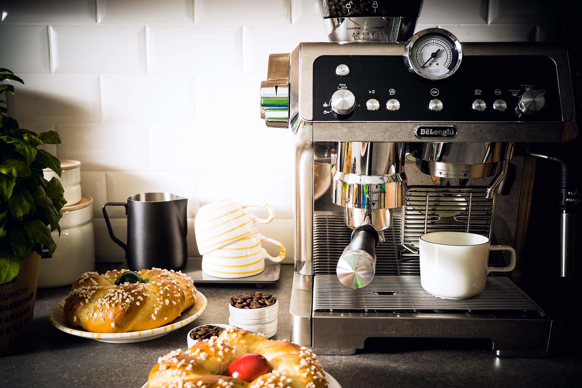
Please estimate how far the white ceramic canister located at [69, 246] lies from the striped ceramic plate located at [129, 335]. (in centimeters) Round it. Return JSON. -> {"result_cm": 30}
Please estimate how far the white ceramic mug located at [457, 263] lies from the steam wand located at [565, 215]. (in centimeters) Round it. Return JSON. -> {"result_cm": 15}
Please estimate how far pixel [470, 101] lies from the drip tray located at [414, 297]. (in centimeters) Round it. Return JSON. -> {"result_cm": 27}
Please estimate how far the braided sweet bread located at [128, 300] lies from pixel [139, 246]. (in centimeters) Round it. Return JSON. -> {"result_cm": 23}
Please estimate how far pixel [72, 105] lies from pixel [212, 125]. (in centimeters) Round it. Return JSON. -> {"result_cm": 25}
does pixel [72, 105] sit closer to the lens than the steam wand does
Return JSON. -> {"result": false}
